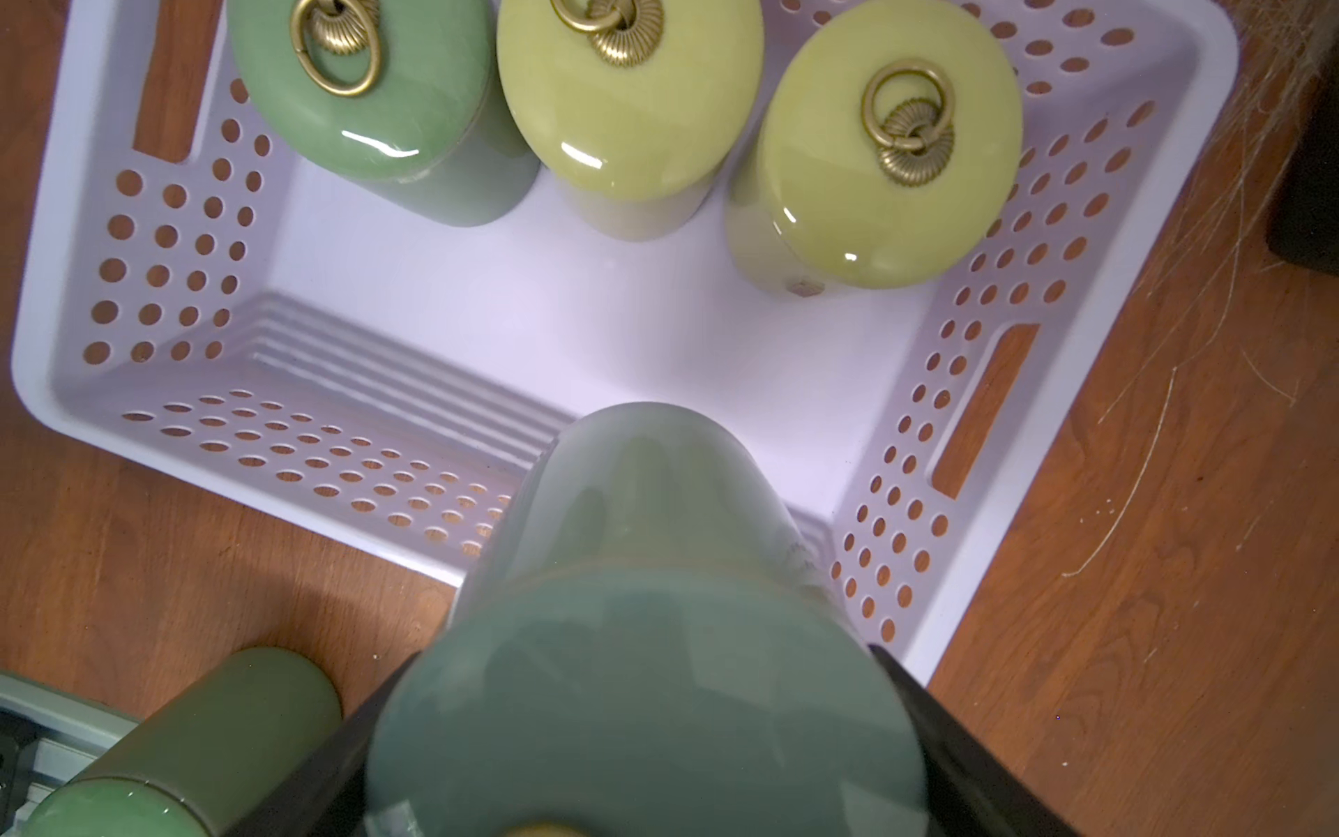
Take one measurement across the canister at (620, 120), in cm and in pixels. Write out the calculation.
Actual size ≈ 7.0 cm
Endpoints: (516, 120), (747, 120)
Size in the image = 747 − 516 = 231 px
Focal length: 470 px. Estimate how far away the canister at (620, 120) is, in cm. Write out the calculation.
Distance = focal length × actual size / size in the image = 470 × 7.0 / 231 = 14.2 cm
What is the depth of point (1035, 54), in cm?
17.2
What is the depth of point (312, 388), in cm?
24.0
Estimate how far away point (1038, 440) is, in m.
0.162
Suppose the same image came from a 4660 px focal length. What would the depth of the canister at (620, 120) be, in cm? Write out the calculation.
Distance = focal length × actual size / size in the image = 4660 × 7.0 / 231 = 141.2 cm
